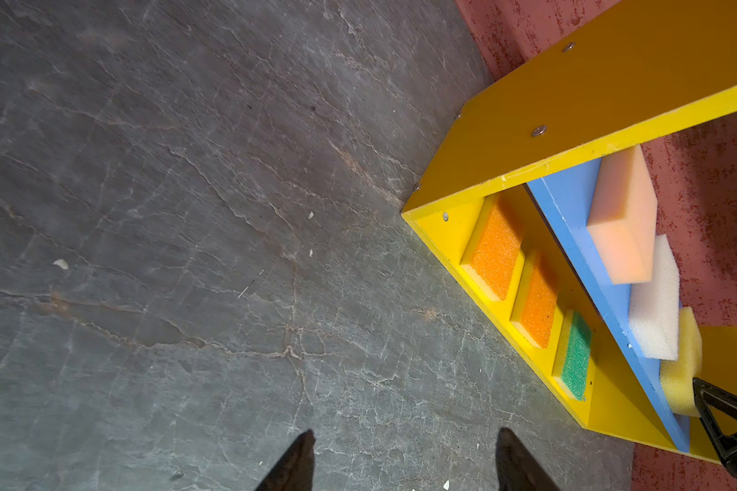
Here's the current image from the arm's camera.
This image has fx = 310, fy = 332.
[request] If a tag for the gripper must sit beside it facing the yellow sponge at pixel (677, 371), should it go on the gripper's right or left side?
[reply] right
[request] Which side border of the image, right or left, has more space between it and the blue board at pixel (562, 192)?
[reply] left
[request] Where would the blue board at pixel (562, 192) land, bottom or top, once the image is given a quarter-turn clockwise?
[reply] bottom
